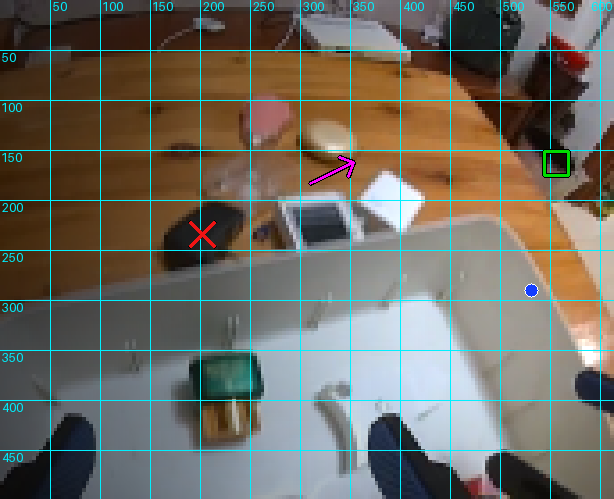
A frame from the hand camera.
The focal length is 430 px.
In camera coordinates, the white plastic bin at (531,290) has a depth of 25.3 centimeters.
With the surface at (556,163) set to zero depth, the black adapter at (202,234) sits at -120.0 centimeters.
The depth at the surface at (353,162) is 40.1 centimeters.
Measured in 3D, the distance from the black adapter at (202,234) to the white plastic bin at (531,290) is 22.1 centimeters.
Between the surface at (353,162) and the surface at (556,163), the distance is 146.9 centimeters.
